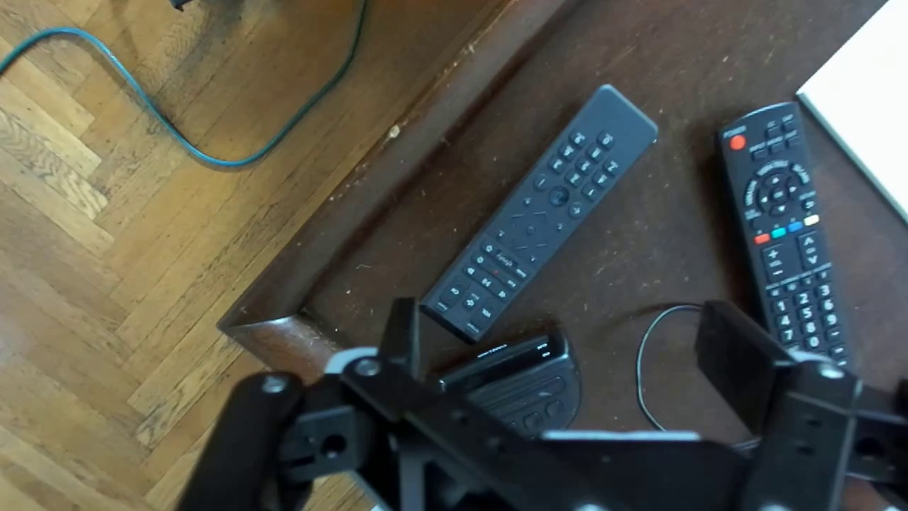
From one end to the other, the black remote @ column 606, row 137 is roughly 175 millimeters.
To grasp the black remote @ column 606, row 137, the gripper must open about 44 millimeters.
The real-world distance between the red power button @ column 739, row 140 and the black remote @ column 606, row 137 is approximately 80 millimeters.
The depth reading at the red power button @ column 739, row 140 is 309 millimeters.
